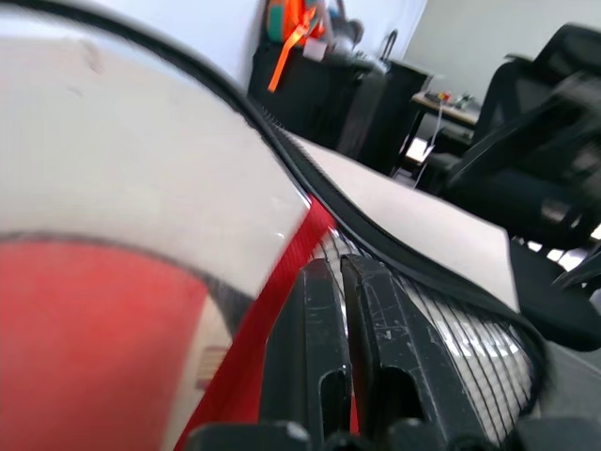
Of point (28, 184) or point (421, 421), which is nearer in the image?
point (421, 421)

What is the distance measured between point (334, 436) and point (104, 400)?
6.03 inches

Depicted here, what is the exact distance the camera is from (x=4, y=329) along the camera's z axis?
16.9 centimetres

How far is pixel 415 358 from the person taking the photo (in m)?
0.063

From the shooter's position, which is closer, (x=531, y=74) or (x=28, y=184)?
(x=28, y=184)

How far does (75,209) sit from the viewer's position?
246mm

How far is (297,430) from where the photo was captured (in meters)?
0.053

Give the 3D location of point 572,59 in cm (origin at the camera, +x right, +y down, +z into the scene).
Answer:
(73.3, -45.4, 98.1)

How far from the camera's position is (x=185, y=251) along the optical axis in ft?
0.812

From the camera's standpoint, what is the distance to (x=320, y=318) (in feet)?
0.227

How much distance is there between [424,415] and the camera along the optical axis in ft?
0.194

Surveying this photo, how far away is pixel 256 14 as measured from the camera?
3.652ft

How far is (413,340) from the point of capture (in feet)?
0.216

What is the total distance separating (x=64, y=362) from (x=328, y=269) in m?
0.156

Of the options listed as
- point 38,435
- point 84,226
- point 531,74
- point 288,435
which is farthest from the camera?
point 531,74

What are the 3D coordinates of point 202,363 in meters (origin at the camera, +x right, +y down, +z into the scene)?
(-0.047, 0.065, 0.177)

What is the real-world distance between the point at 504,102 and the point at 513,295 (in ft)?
2.942

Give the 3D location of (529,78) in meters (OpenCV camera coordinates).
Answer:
(0.660, -0.432, 1.051)

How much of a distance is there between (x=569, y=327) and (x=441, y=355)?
1042 mm

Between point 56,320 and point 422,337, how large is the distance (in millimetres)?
179

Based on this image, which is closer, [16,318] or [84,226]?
[16,318]

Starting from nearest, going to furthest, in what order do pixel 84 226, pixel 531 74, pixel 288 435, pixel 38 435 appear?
pixel 288 435, pixel 38 435, pixel 84 226, pixel 531 74

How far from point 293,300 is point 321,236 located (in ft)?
0.144
